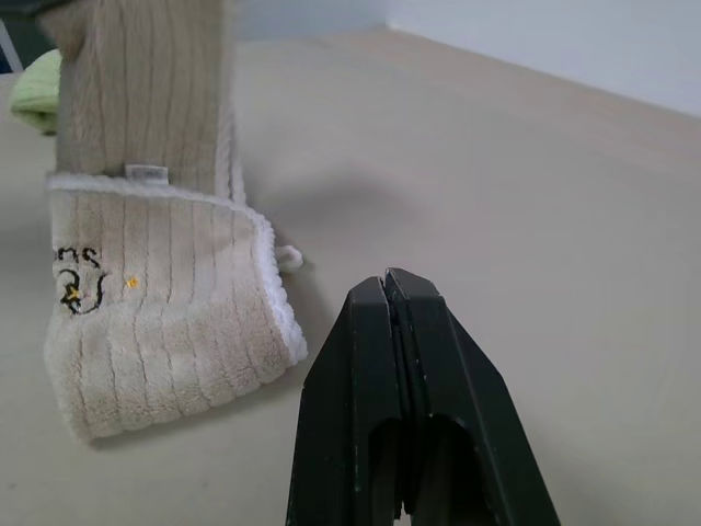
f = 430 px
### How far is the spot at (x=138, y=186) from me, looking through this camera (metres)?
0.232

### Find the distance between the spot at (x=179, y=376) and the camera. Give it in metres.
0.171

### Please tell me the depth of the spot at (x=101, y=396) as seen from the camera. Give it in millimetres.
163

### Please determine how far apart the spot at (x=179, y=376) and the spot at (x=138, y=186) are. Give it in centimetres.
11.4

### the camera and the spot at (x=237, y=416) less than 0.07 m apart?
no

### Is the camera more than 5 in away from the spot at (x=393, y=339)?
no

